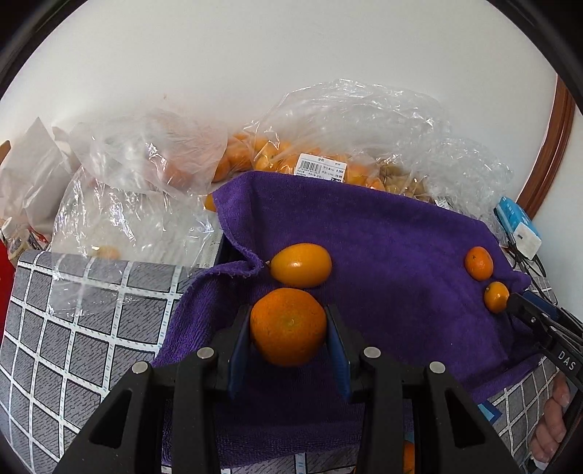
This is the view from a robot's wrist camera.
In the actual world, the purple towel seen at (383, 233) is how far from the spot at pixel (401, 193), in cm? Digits only. 8.2
Please compare the mandarin seen at (288, 327) and the purple towel seen at (383, 233) and say which is nearer to the camera. mandarin
Pick the farther one: the spot at pixel (246, 333) or the spot at pixel (281, 256). spot at pixel (281, 256)
Hey, which is nearer the camera, the spot at pixel (318, 307) or the spot at pixel (129, 133)? spot at pixel (318, 307)
The spot at pixel (277, 185) and the oval kumquat seen at (301, 265): which one is nearer to the camera? oval kumquat seen at (301, 265)
how far is it the mandarin seen at (288, 327) to the oval kumquat seen at (301, 265)
In cm, please. Digits only. 5.6
